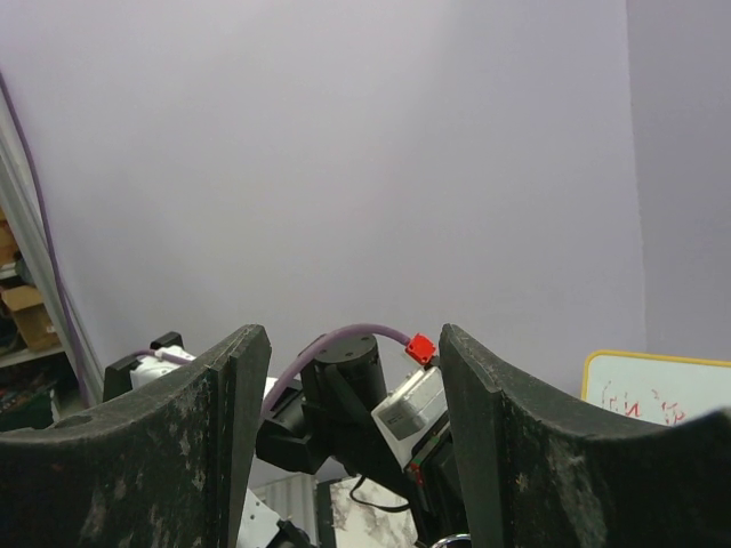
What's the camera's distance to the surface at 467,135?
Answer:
About 765mm
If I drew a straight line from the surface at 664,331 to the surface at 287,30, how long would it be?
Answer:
About 891mm
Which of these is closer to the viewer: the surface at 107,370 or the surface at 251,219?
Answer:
The surface at 107,370
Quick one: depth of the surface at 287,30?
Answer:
About 675mm
